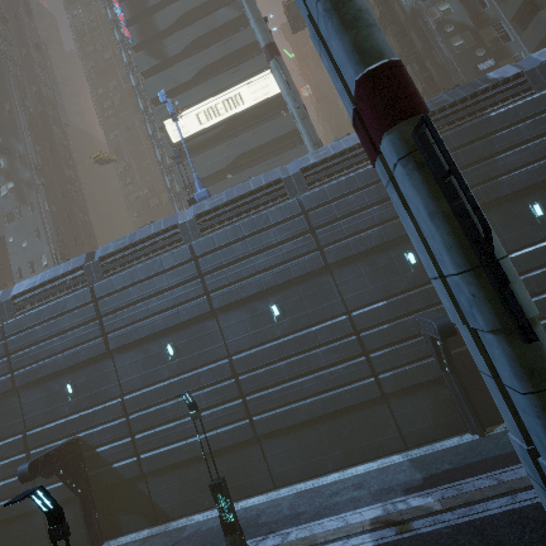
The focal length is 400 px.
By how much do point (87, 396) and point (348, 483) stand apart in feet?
43.1

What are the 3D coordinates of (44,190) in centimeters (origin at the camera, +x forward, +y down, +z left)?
(3995, -884, 2435)

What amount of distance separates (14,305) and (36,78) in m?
38.3

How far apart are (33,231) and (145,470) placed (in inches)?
1119

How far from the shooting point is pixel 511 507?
1286 centimetres

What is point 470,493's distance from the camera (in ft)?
46.3

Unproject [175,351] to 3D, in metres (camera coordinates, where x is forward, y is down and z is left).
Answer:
(20.53, 3.84, 5.00)

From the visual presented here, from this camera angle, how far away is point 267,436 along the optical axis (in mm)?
19715

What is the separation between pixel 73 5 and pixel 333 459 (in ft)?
280

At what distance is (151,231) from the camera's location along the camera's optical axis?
2149 cm

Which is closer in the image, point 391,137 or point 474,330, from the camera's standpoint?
point 391,137

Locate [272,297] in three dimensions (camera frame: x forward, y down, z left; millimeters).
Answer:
(19937, 1062, 128)

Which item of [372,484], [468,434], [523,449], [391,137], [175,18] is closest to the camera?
[391,137]

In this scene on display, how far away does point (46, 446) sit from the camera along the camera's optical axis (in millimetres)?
21178

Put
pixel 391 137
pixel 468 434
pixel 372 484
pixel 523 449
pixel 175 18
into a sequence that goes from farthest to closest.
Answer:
pixel 175 18 > pixel 468 434 > pixel 372 484 > pixel 523 449 > pixel 391 137

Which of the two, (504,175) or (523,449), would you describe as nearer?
(523,449)

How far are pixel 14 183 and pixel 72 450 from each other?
30729 millimetres

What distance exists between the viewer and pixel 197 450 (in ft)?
65.4

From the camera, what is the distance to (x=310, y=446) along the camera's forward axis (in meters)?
19.4

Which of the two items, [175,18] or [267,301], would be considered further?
[175,18]

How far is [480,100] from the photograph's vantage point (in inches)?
761

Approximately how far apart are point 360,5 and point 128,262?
1807 centimetres

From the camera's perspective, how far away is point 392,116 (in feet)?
21.7
